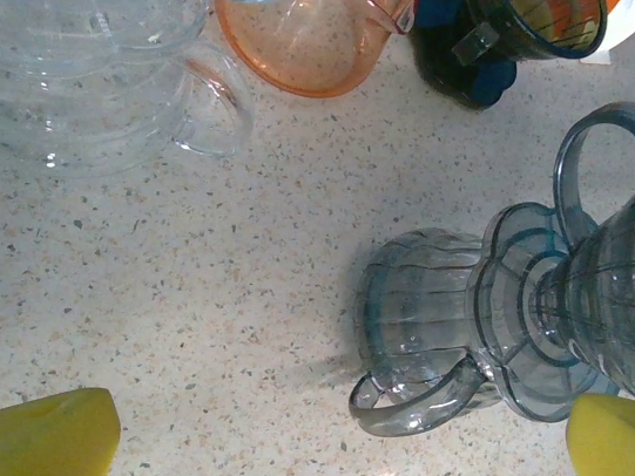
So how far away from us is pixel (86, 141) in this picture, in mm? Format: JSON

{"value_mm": 224}

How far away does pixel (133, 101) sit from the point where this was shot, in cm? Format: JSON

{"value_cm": 23.7}

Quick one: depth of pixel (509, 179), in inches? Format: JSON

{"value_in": 13.4}

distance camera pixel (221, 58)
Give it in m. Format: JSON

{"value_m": 0.262}

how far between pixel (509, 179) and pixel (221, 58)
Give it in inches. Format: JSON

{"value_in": 8.8}

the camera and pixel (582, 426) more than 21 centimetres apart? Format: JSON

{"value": false}

